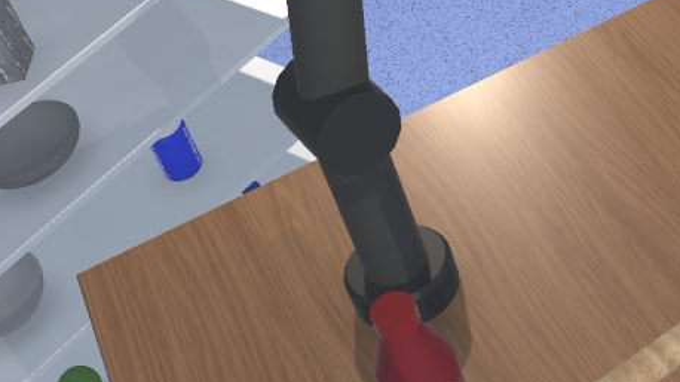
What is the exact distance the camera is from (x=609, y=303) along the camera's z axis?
1100 mm

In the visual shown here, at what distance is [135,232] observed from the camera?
218.7 centimetres

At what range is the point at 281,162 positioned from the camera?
2493 mm

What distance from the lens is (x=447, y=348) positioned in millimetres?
947

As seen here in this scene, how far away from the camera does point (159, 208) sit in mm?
2212

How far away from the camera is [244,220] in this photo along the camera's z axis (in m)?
1.30

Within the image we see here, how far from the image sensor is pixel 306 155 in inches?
97.93

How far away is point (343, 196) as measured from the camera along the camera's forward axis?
1.08m

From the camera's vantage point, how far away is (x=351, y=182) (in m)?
1.06
